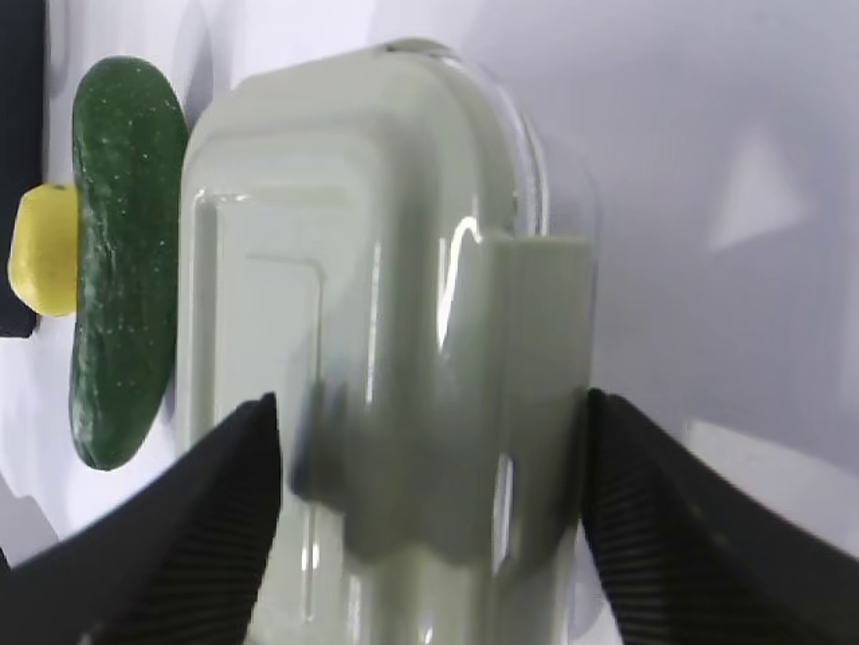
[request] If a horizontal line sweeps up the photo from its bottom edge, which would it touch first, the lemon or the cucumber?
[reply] the lemon
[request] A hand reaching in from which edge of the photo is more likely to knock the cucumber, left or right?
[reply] left
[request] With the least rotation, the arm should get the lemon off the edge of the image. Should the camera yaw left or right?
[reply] right
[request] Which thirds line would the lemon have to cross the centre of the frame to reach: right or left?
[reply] right
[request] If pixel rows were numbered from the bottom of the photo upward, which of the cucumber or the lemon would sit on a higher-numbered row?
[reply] the cucumber
